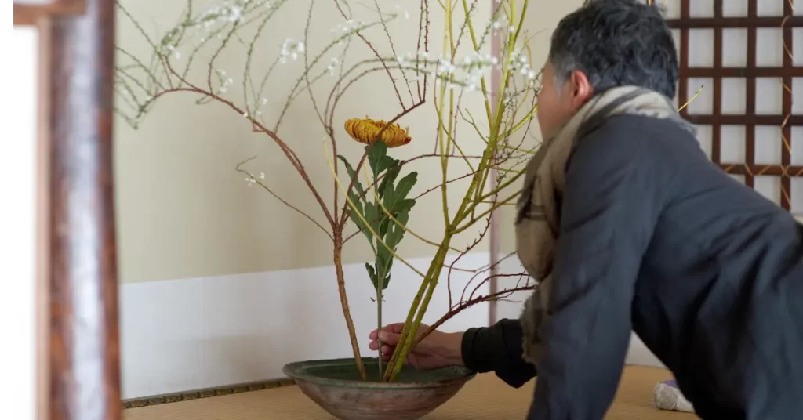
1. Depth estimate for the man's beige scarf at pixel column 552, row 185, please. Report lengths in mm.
~2203 millimetres
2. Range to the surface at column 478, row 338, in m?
~2.606 metres
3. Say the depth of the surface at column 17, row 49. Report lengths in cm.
~154.4 centimetres
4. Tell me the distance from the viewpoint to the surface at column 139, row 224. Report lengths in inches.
~116.1 inches
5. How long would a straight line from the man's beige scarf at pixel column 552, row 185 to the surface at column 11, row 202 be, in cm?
~94.0 centimetres
